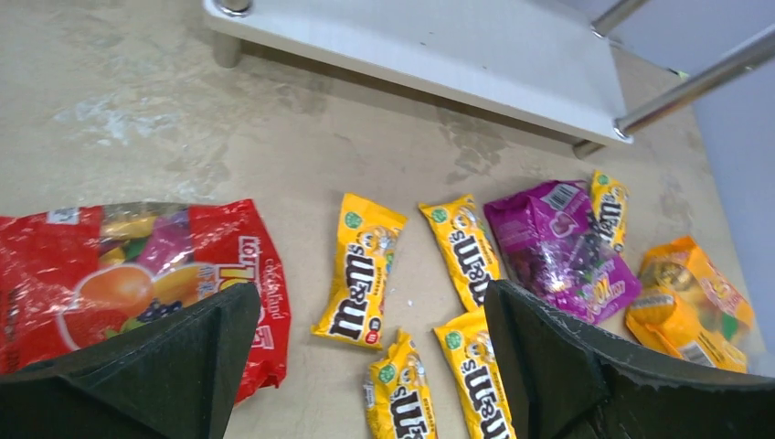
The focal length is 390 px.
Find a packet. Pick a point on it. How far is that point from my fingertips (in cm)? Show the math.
Where the fingertips would meet: at (372, 289), depth ≈ 14.8 cm
Packet: at (369, 226), depth ≈ 35.0 cm
Forward = object depth - fingertip depth = 35.0 - 14.8 = 20.2 cm
Right of the fingertips ≈ -1.3 cm
Down from the fingertips ≈ -2.2 cm
Total distance = sqrt(forward^2 + right^2 + down^2) = sqrt(20.2^2 + (-1.3)^2 + (-2.2)^2) = 20.4 cm
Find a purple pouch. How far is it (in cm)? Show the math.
Pixel: (560, 260)
Edges: (526, 191), (598, 322)
Size in the image = sqrt((598 - 526)^2 + (322 - 191)^2) = 149 px
True size ≈ 14.8 cm
Distance = focal length * true size / size in the image = 390 * 14.8 / 149 = 38.7 cm
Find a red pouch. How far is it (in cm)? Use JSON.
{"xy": [106, 265], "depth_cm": 22.1}
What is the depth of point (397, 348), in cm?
32.2
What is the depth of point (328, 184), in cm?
36.7
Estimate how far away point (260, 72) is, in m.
0.372
